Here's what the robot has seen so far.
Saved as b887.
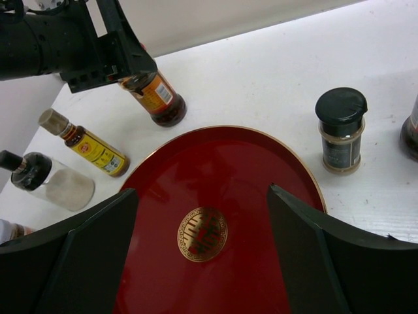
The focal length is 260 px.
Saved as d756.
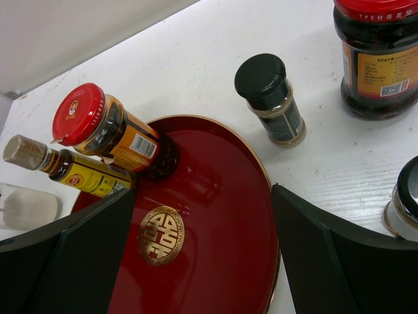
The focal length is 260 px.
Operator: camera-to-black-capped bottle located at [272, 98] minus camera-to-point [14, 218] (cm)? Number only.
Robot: -18.0
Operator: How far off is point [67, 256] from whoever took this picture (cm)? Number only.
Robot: 8.0
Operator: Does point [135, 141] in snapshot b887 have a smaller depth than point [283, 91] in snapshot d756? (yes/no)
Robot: No.
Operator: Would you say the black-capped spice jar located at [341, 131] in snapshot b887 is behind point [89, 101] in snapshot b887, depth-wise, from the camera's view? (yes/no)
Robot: No.
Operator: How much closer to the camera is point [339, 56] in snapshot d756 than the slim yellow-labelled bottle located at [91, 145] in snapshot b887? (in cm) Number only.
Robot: 9.8
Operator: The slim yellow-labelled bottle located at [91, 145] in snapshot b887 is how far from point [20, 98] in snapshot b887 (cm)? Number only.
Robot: 48.7
